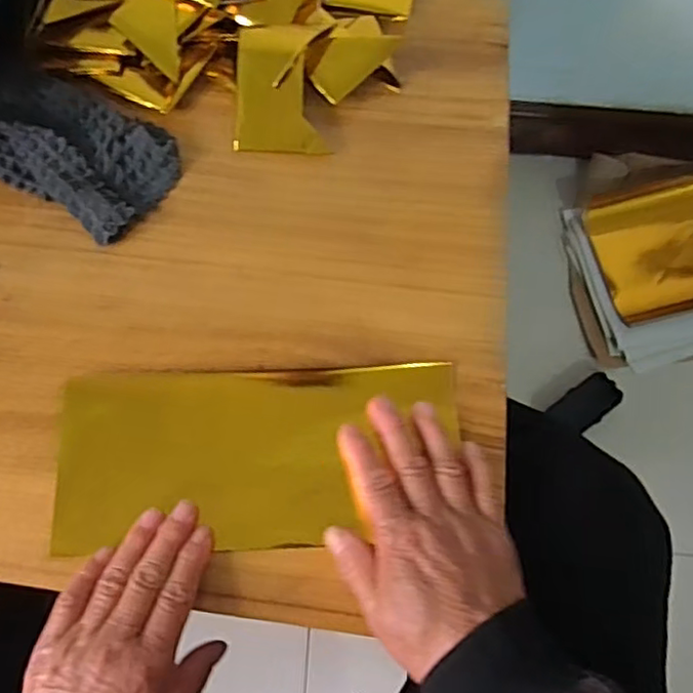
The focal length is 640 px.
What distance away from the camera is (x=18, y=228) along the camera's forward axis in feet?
1.423

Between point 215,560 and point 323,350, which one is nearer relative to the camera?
point 215,560

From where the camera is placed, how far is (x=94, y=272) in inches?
16.84

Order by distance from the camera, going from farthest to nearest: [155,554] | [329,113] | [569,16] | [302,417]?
[569,16], [329,113], [302,417], [155,554]

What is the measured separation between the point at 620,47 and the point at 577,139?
152 mm

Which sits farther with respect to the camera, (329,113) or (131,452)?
(329,113)

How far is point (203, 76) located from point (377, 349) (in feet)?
0.849

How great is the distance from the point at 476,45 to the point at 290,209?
0.211 meters

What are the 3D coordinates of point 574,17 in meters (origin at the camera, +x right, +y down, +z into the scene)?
(0.302, -0.439, 0.853)

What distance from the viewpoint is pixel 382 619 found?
350mm

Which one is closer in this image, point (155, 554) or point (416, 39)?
point (155, 554)

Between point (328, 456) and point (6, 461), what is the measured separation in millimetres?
204

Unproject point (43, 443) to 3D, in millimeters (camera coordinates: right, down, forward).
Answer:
(-193, 62, 395)

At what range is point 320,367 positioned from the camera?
42.4cm

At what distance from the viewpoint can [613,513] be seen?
464mm

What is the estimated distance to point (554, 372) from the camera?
919 millimetres

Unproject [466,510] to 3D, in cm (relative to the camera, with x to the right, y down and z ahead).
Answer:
(6.8, 9.4, 38.2)

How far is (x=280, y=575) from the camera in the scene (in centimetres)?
37.8

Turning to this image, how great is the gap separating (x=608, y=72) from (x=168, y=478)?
0.823m

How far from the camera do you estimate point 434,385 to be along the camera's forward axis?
42.2 centimetres

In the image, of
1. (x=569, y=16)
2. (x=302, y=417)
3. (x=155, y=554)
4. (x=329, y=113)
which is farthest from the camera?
(x=569, y=16)

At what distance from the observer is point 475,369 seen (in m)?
0.425

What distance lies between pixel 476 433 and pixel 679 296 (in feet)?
2.265
